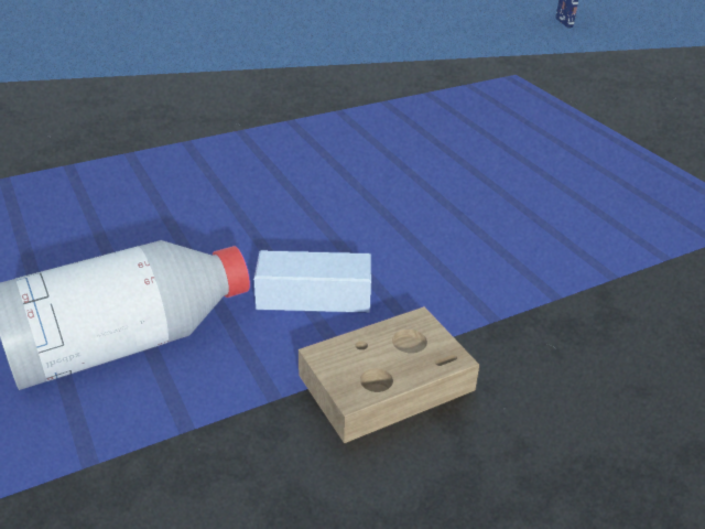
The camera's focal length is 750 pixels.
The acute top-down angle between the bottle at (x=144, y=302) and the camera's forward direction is 60°.
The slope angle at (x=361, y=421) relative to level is 90°.
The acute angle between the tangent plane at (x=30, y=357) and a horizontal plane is 80°.
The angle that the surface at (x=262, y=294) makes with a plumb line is 0°.
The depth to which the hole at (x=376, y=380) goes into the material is 12 mm.
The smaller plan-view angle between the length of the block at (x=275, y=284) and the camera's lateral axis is 1°.
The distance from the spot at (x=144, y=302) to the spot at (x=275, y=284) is 88 mm.
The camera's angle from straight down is 54°.
